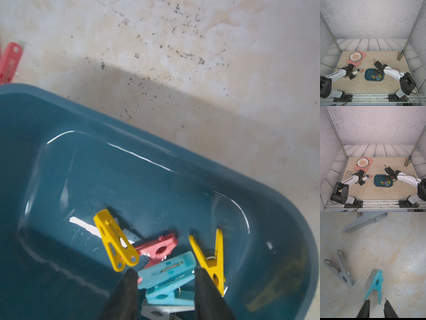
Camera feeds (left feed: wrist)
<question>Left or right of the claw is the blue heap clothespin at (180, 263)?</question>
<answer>Right, as far as I can tell.</answer>
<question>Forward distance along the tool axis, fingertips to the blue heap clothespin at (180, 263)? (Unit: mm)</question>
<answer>49 mm along the approach axis.</answer>
